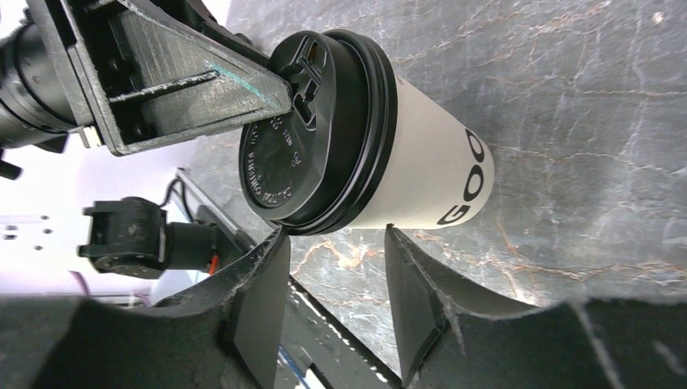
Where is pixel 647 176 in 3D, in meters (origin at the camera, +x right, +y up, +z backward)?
(0.129, 0.008, -0.146)

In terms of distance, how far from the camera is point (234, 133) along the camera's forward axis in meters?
0.52

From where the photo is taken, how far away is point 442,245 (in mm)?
218

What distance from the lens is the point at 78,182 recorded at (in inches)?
25.09

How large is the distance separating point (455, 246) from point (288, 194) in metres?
0.12

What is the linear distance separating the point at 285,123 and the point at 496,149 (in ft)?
0.41

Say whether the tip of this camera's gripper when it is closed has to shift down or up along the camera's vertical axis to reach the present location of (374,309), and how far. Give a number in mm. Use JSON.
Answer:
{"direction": "down", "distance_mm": 66}

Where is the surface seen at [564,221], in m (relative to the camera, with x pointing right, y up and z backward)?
(0.108, -0.013, -0.168)

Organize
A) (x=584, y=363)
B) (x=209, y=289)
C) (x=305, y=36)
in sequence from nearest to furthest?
(x=584, y=363), (x=209, y=289), (x=305, y=36)

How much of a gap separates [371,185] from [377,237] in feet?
0.48

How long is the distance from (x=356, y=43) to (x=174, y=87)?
8.5cm

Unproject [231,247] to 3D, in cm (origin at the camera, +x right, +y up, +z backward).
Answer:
(-14.0, -6.6, -44.5)

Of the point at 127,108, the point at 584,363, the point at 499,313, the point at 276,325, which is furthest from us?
the point at 127,108

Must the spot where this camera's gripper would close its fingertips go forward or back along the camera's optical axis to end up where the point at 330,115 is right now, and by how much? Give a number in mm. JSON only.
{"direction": "back", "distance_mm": 33}

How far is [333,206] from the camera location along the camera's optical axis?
12.4 centimetres

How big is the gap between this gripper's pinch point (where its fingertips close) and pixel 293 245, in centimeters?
20.7

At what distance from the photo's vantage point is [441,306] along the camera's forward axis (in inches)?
2.75

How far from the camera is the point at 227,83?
152 millimetres

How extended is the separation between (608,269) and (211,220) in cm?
47.4

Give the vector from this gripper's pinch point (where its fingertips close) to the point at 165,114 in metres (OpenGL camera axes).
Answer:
(-0.081, 0.055, -0.014)

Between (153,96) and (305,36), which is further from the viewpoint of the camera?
(153,96)

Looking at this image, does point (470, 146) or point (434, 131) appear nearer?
point (434, 131)

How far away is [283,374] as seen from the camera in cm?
32.5

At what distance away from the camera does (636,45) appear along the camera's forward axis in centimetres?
15.6

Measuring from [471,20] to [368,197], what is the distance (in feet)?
0.56

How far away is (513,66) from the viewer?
19.9 cm
